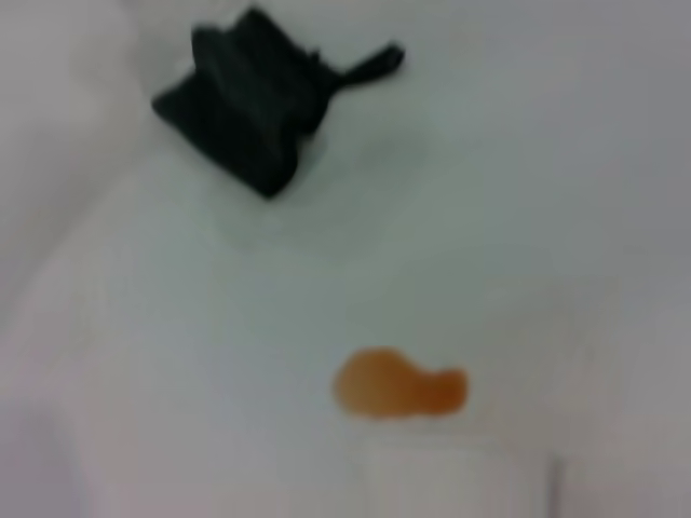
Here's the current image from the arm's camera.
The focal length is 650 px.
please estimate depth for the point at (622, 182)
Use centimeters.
Roughly 36.4 cm.
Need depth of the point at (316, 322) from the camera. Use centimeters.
Roughly 34.2 cm.
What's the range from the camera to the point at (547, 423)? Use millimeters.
Roughly 308 mm.
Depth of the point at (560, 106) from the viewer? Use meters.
Roughly 0.392 m.
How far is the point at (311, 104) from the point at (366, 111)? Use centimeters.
Roughly 3.6 cm.
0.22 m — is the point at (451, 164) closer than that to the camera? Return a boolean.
False
